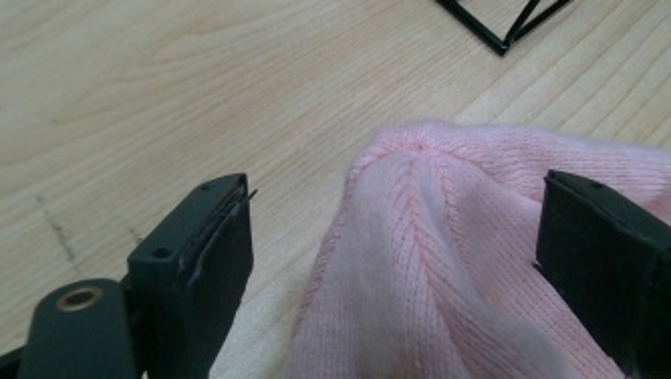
Estimate how far from the lens point (1, 234) is. Roughly is fine. Tell me briefly. Answer: Approximately 16 cm.
Range to point (204, 105)? Roughly is fine. Tell me briefly. Answer: Approximately 17 cm.
Let me check the distance from point (103, 196) to point (262, 158). Roughly is fine. Tell me briefly. Answer: About 6 cm apart.
depth of point (504, 53)
Roughly is fine. Tell me briefly. Answer: Roughly 17 cm.
Find the distance between point (1, 234) and point (293, 198). Roughly is fine. Answer in a sentence. Answer: I get 10 cm.
What's the depth of point (293, 198) in this frame? Roughly is fine. Tell me briefly. Answer: Somewhere near 16 cm.
how far away is point (504, 53) from point (591, 89)
Roughly is fine. Tell me briefly. Answer: About 4 cm, straight-line.
